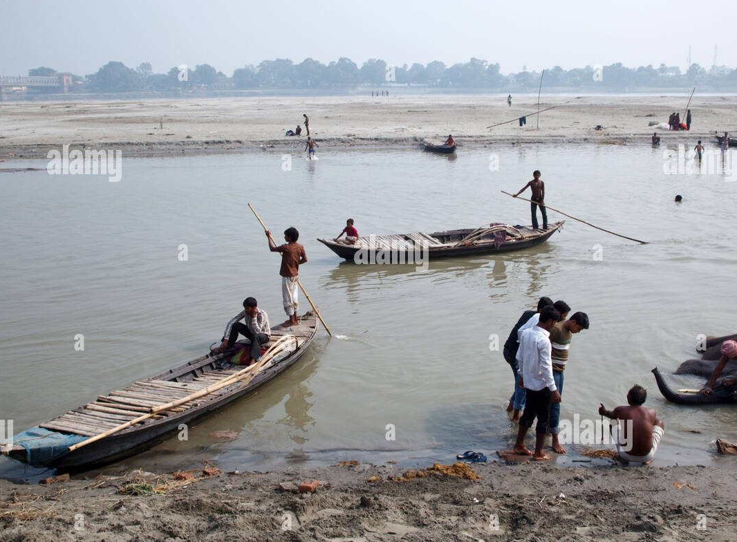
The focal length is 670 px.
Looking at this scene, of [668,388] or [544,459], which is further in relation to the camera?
[668,388]

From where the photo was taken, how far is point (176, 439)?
24.8 feet

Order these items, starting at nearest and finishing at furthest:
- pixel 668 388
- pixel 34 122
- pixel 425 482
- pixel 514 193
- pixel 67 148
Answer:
pixel 425 482 < pixel 668 388 < pixel 514 193 < pixel 67 148 < pixel 34 122

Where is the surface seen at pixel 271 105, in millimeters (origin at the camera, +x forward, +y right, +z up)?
(73116, -10436, 17827)

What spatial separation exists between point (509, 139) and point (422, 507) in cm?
3590

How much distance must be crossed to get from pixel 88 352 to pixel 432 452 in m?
5.85

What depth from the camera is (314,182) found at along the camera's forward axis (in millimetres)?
26119

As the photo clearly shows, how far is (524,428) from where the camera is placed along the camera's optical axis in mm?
6752

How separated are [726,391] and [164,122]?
147ft

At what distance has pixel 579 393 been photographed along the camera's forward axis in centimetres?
848

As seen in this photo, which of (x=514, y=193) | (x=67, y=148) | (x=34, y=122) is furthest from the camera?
(x=34, y=122)

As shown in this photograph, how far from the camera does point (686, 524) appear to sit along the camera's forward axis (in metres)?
5.04

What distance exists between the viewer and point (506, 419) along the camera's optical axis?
7869mm

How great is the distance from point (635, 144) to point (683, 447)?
3398 centimetres

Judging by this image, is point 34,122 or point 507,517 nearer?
point 507,517

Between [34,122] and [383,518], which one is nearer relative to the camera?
[383,518]

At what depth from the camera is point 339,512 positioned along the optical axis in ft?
17.7

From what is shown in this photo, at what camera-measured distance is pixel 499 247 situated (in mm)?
15351

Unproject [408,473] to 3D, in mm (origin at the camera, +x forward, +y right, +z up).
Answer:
(6353, 380, -1929)

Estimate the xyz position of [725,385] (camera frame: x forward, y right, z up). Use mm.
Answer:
(8061, 4380, -1403)

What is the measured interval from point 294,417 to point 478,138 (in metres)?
33.4

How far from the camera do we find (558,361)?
6.82 m

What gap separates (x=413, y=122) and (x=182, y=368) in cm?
4142
